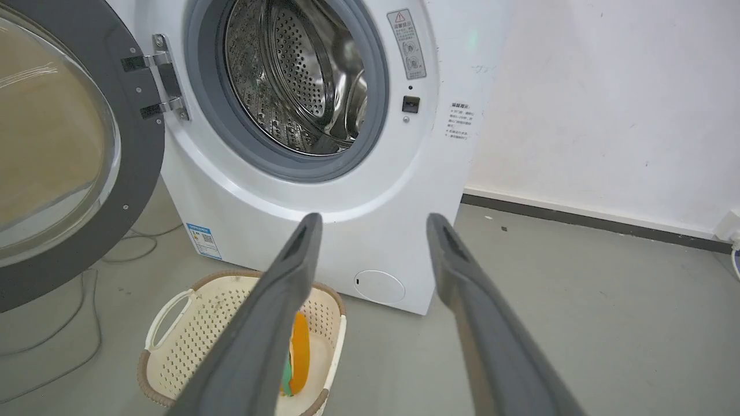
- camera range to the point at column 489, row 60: 0.322 m
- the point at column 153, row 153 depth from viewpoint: 0.473 m
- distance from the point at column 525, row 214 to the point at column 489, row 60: 0.800 m
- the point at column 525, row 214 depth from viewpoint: 0.983 m
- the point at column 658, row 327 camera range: 0.653 m
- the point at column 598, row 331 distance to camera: 0.646 m
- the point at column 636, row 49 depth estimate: 0.662 m
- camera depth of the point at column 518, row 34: 0.720 m
